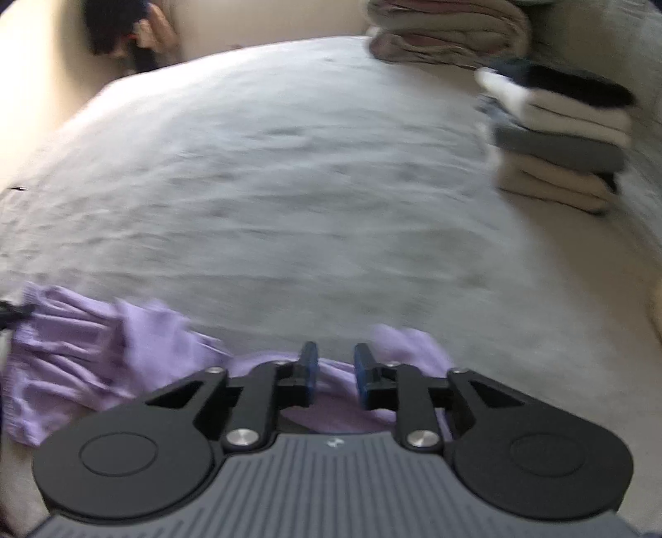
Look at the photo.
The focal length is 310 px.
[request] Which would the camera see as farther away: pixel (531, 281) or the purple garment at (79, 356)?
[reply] pixel (531, 281)
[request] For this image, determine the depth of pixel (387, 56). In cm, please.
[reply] 73.7
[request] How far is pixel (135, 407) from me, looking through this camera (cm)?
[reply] 6.2
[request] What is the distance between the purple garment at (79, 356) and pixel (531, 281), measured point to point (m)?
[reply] 0.413
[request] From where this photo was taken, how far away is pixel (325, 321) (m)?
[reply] 0.247
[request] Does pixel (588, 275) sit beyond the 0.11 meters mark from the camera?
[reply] yep
